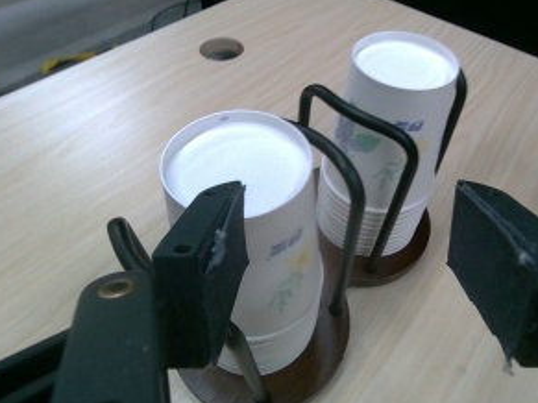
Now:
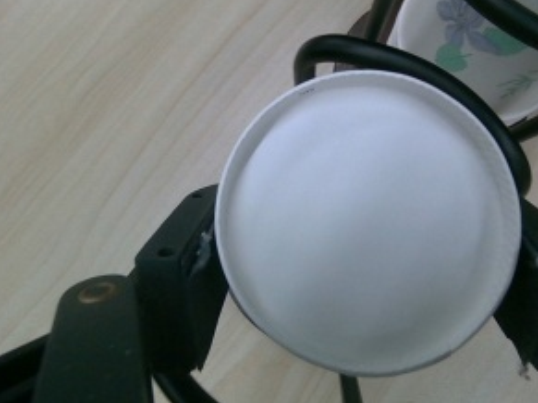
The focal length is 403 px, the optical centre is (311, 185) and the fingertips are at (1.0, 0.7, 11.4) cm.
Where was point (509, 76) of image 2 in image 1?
[377, 168]
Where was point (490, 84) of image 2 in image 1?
[369, 176]
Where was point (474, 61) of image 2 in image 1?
[355, 160]
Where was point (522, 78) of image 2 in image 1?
[385, 169]
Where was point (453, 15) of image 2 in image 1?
[341, 133]
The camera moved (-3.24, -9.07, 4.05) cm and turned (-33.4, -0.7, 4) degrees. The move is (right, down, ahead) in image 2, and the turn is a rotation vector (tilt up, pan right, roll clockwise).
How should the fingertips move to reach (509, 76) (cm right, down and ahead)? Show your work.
In image 1: (377, 168)
Lens distortion: small
Corrected for the turn = (377, 168) rotated by (33.4, 0.7, -4) degrees = (387, -113)
Disparity in y = -113 − 76 = -189 px
Pixels from centre = -113 − 185 = -298 px
Depth = (focal length × move down − pixels from centre × move ahead) ÷ disparity = (403 × (-9.07) − (-298) × 4.05) ÷ (-189) = (-3655.21 − (-1206.9)) ÷ (-189) = -2448.31 ÷ (-189) = 13.0 cm
Right of the camera = (x − centre x) × depth ÷ focal length = (509 − 311) × 13.0 ÷ 403 = 6.4 cm
Down from the camera = (y − centre y) × depth ÷ focal length = (76 − 185) × 13.0 ÷ 403 = -3.5 cm
Offset = (right, down, depth) − fingertips = (6.4, -3.5, 13.0) − (1.0, 0.7, 11.4) = (5.4, -4.2, 1.6) cm
Between the fingers? no
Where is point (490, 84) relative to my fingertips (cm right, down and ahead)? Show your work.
In image 1: (369, 176)
Lens distortion: small
Corrected for the turn = (369, 176) rotated by (33.4, 0.7, -4) degrees = (377, -100)
Disparity in y = -100 − 84 = -184 px
Pixels from centre = -100 − 185 = -285 px
Depth = (focal length × move down − pixels from centre × move ahead) ÷ disparity = (403 × (-9.07) − (-285) × 4.05) ÷ (-184) = (-3655.21 − (-1154.25)) ÷ (-184) = -2500.96 ÷ (-184) = 13.6 cm
Right of the camera = (x − centre x) × depth ÷ focal length = (490 − 311) × 13.6 ÷ 403 = 6.0 cm
Down from the camera = (y − centre y) × depth ÷ focal length = (84 − 185) × 13.6 ÷ 403 = -3.4 cm
Offset = (right, down, depth) − fingertips = (6.0, -3.4, 13.6) − (1.0, 0.7, 11.4) = (5.0, -4.1, 2.2) cm
Between the fingers? no
